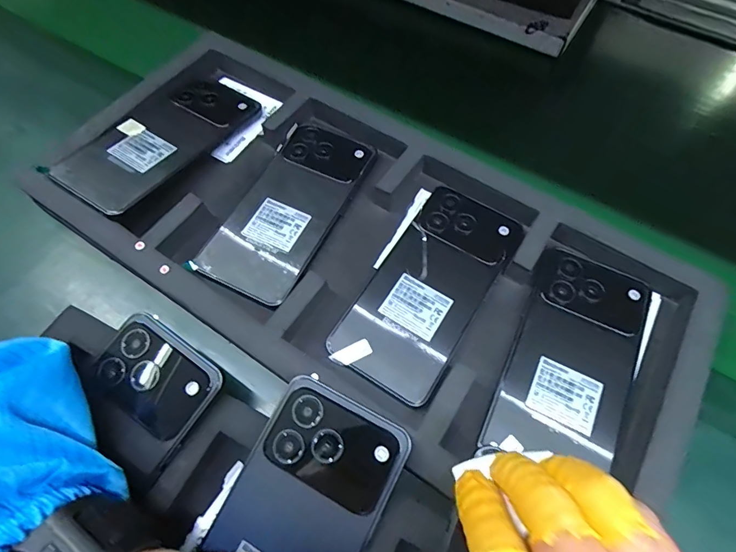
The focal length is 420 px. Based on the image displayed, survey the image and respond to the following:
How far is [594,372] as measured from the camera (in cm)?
27.2

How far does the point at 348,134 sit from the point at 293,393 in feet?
0.726

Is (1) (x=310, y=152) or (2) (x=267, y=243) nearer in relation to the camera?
(2) (x=267, y=243)

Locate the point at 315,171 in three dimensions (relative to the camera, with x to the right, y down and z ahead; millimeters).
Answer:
(-43, -86, 347)

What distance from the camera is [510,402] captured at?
0.262 meters

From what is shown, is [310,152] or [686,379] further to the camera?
[310,152]

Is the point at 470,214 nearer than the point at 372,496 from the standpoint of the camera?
No

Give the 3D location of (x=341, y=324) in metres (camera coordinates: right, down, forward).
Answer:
(-0.018, 0.033, 0.288)

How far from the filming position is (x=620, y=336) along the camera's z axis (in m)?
0.283

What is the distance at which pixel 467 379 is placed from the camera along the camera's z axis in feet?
0.849

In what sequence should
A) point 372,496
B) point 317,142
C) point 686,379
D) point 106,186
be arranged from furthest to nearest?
point 317,142
point 106,186
point 686,379
point 372,496

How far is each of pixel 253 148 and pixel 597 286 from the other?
11.78 inches

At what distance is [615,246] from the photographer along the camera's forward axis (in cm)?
30.9

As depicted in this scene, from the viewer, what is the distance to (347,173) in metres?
0.346

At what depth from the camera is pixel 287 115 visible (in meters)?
0.362

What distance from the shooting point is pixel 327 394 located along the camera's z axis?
23.8cm

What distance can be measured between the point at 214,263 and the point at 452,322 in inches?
6.83

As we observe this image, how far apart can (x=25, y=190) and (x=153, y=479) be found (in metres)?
0.256

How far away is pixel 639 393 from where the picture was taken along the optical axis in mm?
277

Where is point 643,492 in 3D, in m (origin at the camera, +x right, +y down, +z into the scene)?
(0.153, 0.120, 0.233)

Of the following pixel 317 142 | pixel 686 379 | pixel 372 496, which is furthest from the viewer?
pixel 317 142

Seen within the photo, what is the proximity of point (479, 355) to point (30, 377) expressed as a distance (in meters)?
0.248

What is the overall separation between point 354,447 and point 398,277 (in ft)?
0.399
